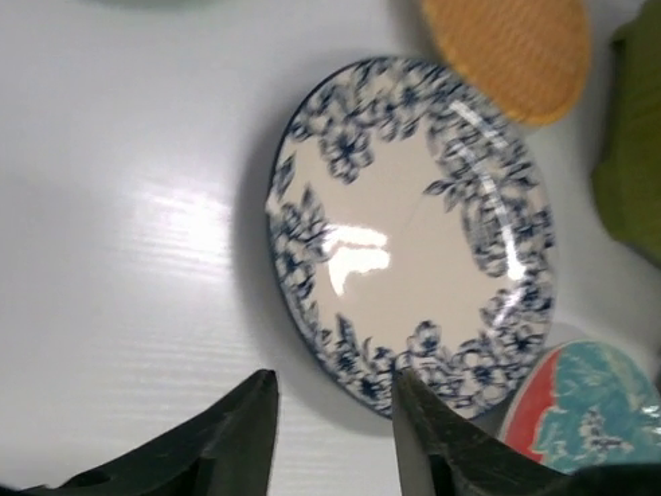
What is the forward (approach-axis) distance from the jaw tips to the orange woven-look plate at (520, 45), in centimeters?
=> About 30.7 centimeters
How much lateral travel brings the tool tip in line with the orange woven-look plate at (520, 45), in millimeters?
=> Right 127 millimeters
